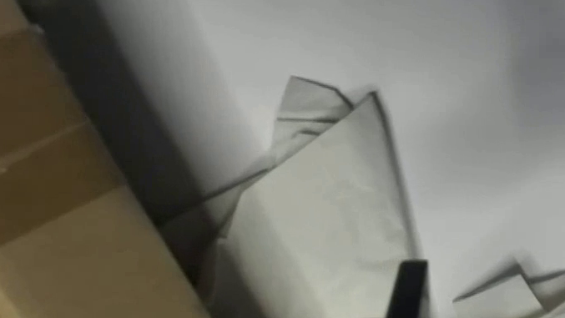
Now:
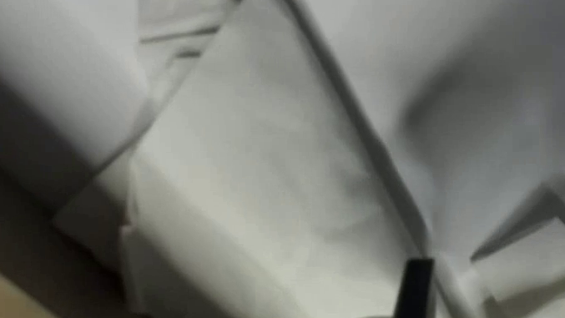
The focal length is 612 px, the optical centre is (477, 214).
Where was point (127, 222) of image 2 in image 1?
[223, 236]
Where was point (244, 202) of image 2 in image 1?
[312, 234]
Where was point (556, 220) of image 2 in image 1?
[518, 276]
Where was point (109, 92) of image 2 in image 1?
[239, 146]
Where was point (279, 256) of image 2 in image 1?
[323, 276]
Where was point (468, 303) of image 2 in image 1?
out of view
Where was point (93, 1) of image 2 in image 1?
[254, 90]
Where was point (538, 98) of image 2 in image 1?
[520, 197]
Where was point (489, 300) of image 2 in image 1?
out of view
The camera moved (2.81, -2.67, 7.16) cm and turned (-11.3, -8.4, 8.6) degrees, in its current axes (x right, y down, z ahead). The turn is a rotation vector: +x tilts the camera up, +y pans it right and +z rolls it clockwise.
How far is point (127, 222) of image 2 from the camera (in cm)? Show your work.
Same point in image 1: (223, 236)
Lens distortion: small
Corrected for the turn = (223, 236) rotated by (11.3, 8.4, -8.6) degrees = (318, 146)
Parallax in x = 318 - 127 = 191 px
Pixels from centre = 318 - 477 = -159 px
Depth = (focal length × move right - pixels from centre × move ahead) / parallax = (612 × 2.81 - (-159) × 7.16) / 191 = (1719.72 - (-1138.44)) / 191 = 2858.16 / 191 = 15.0 cm
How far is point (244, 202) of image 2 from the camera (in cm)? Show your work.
Same point in image 1: (312, 234)
Lens distortion: small
Corrected for the turn = (312, 234) rotated by (11.3, 8.4, -8.6) degrees = (400, 131)
Parallax in x = 400 - 244 = 156 px
Pixels from centre = 400 - 477 = -77 px
Depth = (focal length × move right - pixels from centre × move ahead) / parallax = (612 × 2.81 - (-77) × 7.16) / 156 = (1719.72 - (-551.32)) / 156 = 2271.04 / 156 = 14.6 cm
